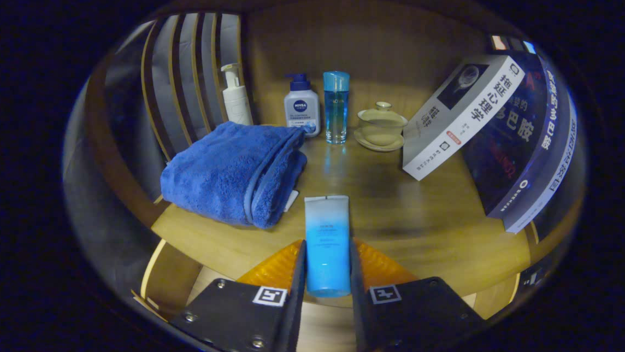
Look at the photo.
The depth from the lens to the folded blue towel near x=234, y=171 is 16 centimeters.
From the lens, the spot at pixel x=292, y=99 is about 27 centimeters away.
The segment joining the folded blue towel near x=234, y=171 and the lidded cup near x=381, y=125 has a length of 20 centimeters.
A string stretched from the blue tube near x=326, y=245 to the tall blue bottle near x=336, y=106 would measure 22 centimeters.
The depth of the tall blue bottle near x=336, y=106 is 25 centimeters.
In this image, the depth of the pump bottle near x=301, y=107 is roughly 28 centimeters.
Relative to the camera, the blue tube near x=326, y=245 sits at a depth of 12 centimeters.
